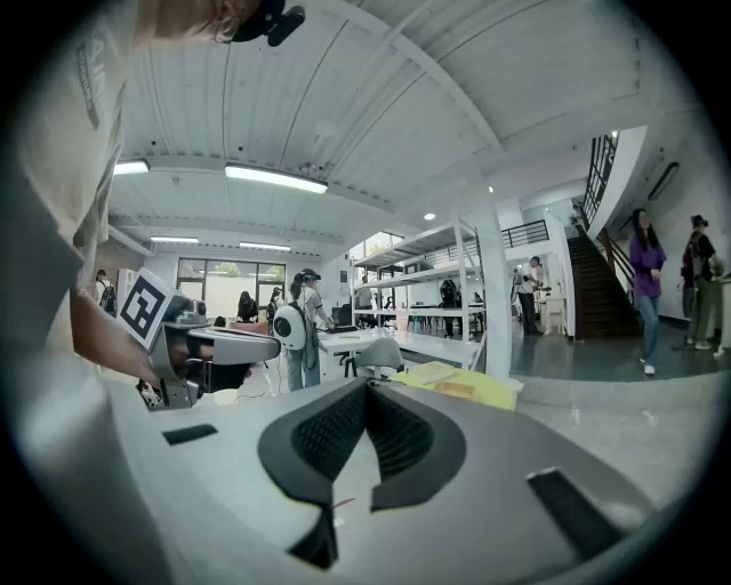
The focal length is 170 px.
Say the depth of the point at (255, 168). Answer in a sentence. It's 4.5 feet away.
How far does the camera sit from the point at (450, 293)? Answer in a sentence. The point at (450, 293) sits about 10.6 feet away.
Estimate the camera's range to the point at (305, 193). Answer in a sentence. It's about 8.2 feet away.
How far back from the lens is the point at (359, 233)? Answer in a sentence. The camera is 12.8 feet from the point at (359, 233).
